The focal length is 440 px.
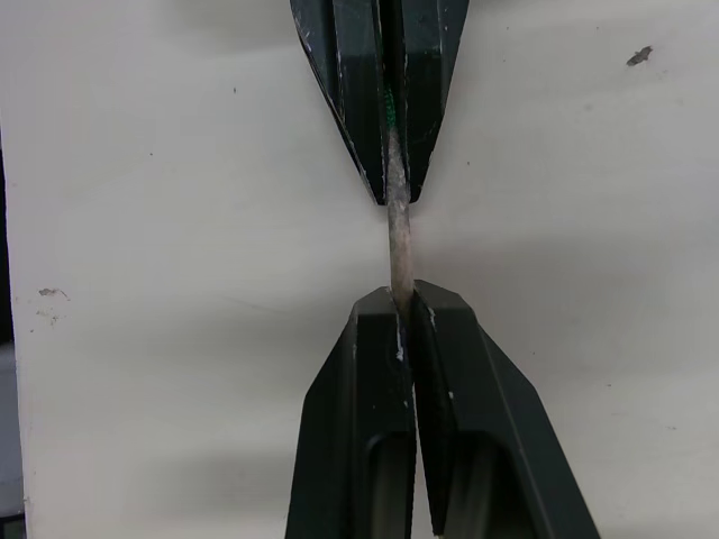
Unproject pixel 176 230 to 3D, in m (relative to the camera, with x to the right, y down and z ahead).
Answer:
(-0.045, -0.009, 0.107)

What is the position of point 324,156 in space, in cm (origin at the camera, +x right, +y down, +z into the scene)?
(-0.8, -2.7, 10.6)

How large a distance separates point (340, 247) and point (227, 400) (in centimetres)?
4.4

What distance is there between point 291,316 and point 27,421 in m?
0.067

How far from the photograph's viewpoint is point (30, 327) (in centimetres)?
10.5

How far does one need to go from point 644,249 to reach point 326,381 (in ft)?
0.269

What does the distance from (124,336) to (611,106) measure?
5.17 inches

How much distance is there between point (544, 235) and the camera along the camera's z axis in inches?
4.04

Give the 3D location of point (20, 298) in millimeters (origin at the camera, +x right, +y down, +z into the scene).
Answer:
(-83, 8, 106)

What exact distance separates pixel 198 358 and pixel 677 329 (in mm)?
110

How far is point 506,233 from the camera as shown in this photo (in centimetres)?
10.3

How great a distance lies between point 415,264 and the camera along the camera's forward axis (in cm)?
10.1

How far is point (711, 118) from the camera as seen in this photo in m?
0.106

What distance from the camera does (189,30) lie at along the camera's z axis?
114 millimetres

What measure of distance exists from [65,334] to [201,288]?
1.38 inches

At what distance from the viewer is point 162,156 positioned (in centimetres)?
11.0

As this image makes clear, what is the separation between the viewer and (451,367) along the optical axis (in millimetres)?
67

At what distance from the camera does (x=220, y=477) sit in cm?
9.9
